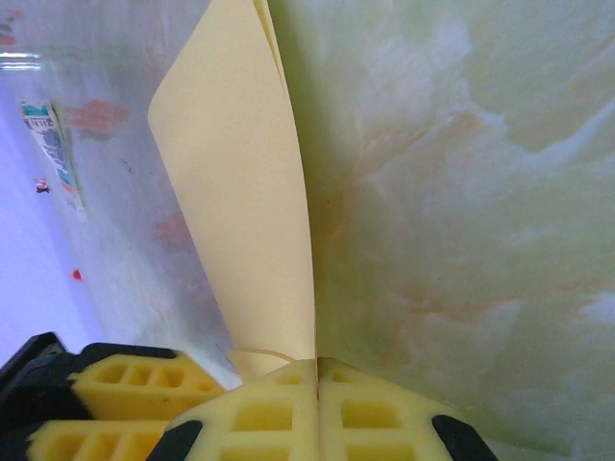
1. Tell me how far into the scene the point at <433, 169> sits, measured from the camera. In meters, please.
The camera is 0.068m from the point at <433, 169>.
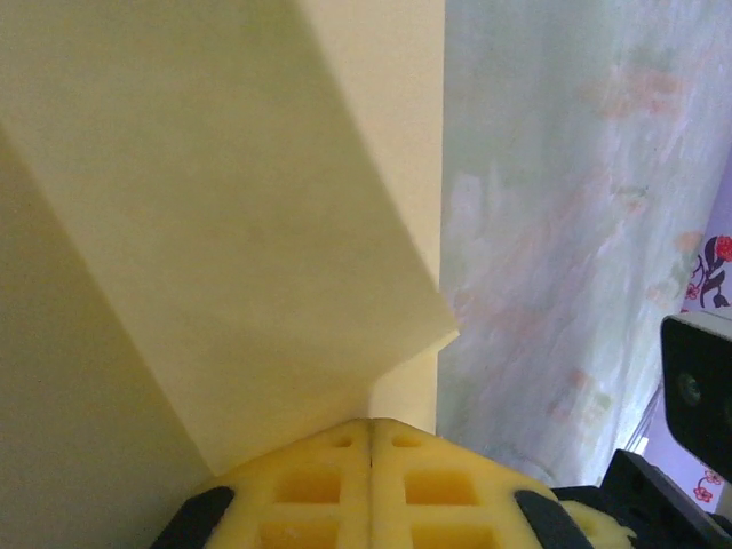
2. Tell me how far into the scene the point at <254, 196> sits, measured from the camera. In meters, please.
The camera is 0.061m from the point at <254, 196>.
